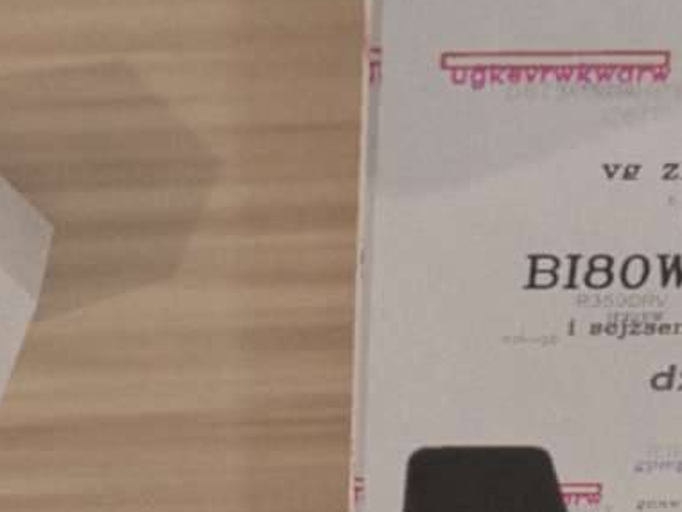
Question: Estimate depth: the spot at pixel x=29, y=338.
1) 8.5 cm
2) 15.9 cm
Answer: 2) 15.9 cm

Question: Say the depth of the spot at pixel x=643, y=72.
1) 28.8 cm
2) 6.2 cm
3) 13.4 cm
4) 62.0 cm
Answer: 3) 13.4 cm

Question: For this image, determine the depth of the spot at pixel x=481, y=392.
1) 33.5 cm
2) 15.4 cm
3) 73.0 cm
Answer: 2) 15.4 cm

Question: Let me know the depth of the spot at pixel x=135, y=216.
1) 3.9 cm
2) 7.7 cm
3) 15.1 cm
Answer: 3) 15.1 cm

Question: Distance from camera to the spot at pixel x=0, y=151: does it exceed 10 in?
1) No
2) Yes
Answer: 1) No

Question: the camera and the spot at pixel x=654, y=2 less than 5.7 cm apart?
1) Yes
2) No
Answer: 2) No

